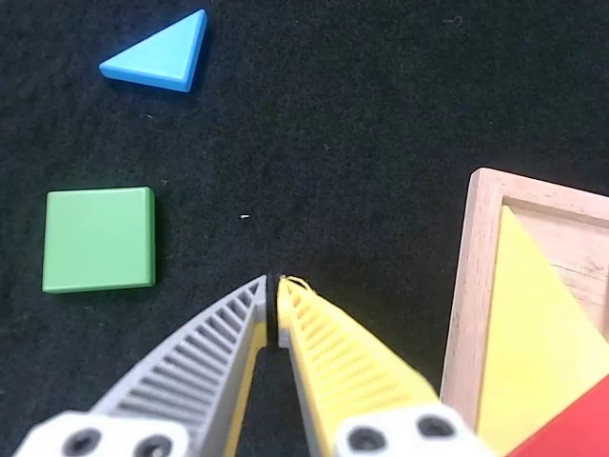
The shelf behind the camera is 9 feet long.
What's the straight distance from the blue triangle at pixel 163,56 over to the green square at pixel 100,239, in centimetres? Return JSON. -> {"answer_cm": 7.6}
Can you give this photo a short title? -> Gripper above colourful puzzle pieces
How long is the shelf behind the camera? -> 9 feet
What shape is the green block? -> The green block is a square.
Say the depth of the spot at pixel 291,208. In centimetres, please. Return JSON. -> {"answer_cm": 16.6}
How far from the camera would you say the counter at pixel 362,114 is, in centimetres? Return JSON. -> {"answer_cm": 17.7}
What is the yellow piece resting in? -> The yellow piece is in the wooden tray.
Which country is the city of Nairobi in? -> Nairobi is in Kenya.
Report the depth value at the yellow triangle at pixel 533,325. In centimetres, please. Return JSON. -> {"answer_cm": 15.9}
